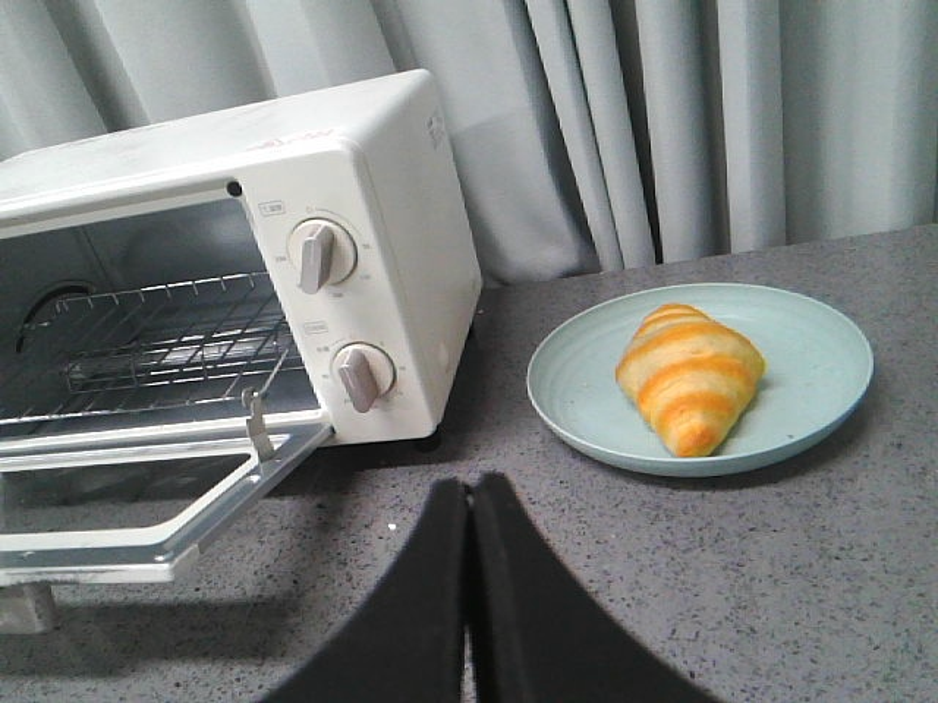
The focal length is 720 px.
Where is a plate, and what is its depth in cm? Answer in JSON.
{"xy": [818, 355], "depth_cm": 44.3}
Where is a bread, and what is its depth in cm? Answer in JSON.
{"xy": [689, 369], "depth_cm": 40.2}
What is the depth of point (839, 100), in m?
0.575
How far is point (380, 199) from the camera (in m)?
0.372
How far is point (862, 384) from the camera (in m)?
0.382
